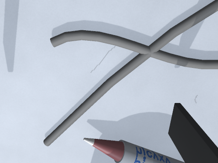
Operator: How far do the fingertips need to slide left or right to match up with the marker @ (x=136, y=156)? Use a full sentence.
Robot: The side offset from the fingertips to the marker @ (x=136, y=156) works out to 3.9 centimeters to the right.
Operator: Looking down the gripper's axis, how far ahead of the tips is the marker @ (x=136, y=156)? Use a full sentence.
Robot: The forward distance from the fingertips along the gripper's pointing direction to the marker @ (x=136, y=156) is 1.2 centimeters.
